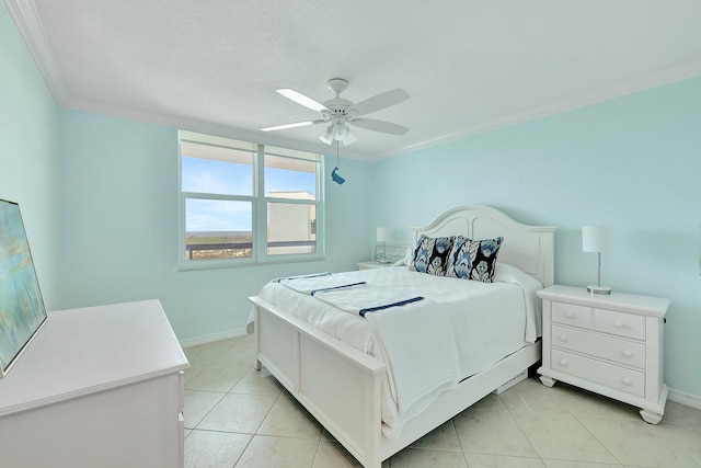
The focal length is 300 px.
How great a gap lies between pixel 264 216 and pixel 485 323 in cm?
286

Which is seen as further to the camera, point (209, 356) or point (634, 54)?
point (209, 356)

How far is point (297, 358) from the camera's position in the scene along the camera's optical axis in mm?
2078

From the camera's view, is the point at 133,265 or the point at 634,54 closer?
the point at 634,54

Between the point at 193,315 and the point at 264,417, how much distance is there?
1.74 metres

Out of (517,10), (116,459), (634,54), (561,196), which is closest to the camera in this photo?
(116,459)

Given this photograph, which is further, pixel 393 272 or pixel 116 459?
pixel 393 272

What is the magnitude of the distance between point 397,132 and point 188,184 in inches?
94.9

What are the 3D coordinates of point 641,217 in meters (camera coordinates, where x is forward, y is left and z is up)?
(2.37, -2.30, 0.13)

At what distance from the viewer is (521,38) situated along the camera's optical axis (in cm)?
185

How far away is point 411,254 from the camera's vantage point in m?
3.63

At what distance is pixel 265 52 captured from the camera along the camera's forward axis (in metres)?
1.97

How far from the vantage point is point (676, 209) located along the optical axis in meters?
2.22

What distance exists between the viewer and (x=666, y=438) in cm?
181

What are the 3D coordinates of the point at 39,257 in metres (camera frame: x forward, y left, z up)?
(2.11, 2.18, -0.16)

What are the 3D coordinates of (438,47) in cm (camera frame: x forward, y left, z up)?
(194, -57, 121)

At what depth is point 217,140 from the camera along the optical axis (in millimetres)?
3525

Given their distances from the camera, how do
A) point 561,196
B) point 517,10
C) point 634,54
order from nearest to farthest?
point 517,10 < point 634,54 < point 561,196

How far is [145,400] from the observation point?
1006 millimetres

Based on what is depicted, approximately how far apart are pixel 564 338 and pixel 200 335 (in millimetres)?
3507

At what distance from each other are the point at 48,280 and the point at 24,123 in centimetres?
121

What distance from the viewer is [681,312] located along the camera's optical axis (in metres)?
2.21

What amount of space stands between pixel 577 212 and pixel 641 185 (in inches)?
18.0
